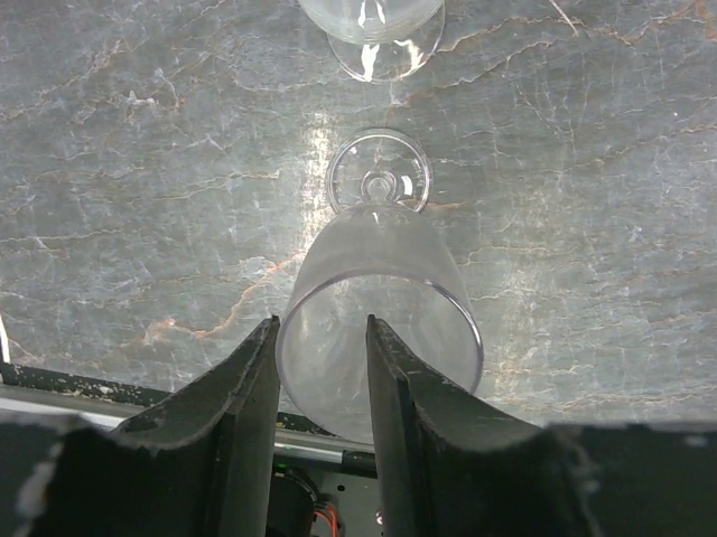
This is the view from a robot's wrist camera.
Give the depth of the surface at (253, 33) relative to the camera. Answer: Depth: 299 mm.
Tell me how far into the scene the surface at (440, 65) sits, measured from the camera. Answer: 297 mm.
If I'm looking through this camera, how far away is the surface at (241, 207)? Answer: Maybe 334 mm.
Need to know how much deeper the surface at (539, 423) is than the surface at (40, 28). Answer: The surface at (539, 423) sits 59 mm further back.
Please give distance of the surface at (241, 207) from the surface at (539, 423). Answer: Just about 269 mm.
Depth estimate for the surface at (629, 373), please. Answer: Depth: 348 mm.
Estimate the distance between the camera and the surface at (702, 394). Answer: Around 349 mm.
